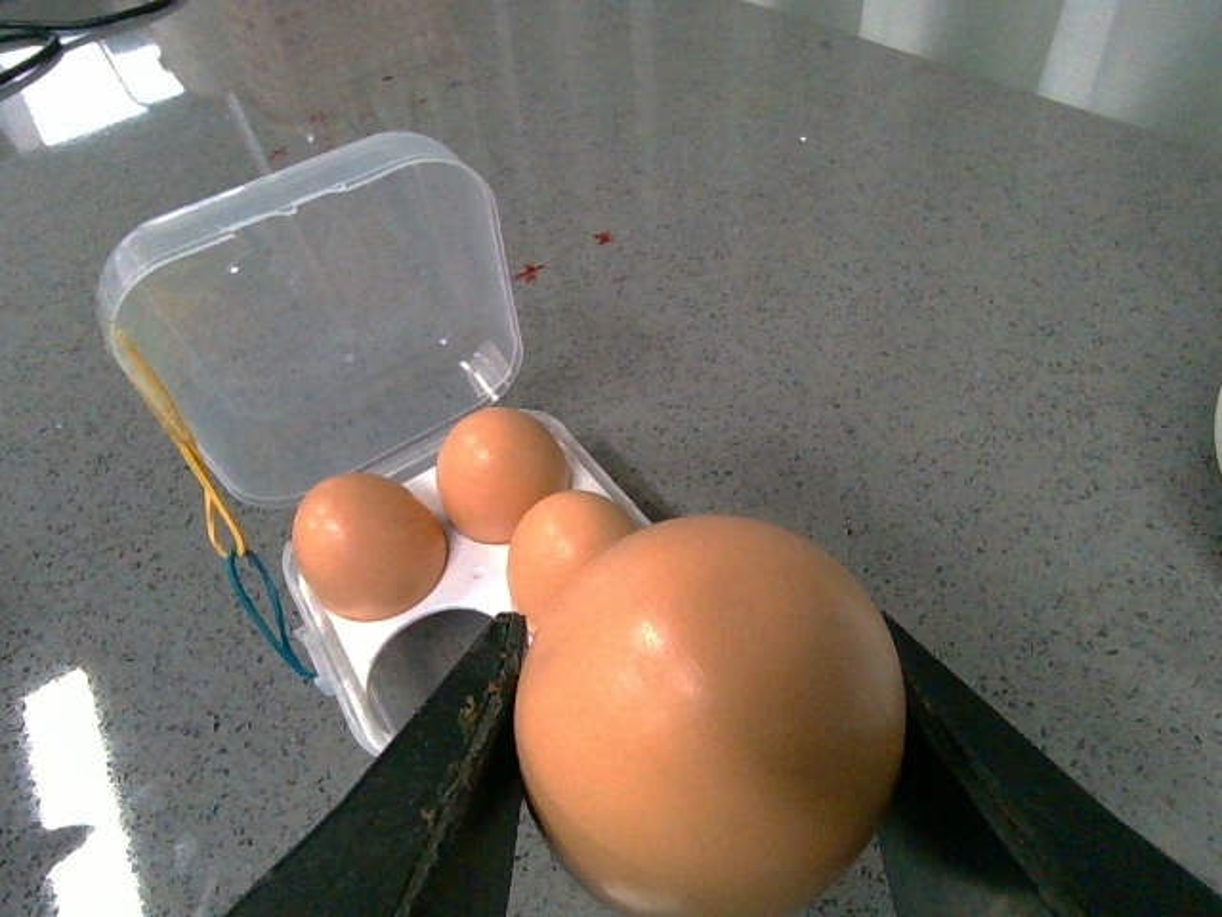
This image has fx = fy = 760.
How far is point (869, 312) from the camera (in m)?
0.346
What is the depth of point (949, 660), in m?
0.228
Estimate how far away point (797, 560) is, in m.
0.081
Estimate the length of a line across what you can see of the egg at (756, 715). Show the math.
Actual span ≈ 4.0 cm
Edges: (516, 715), (904, 715)
Span in the image = 904 - 516 = 388 px
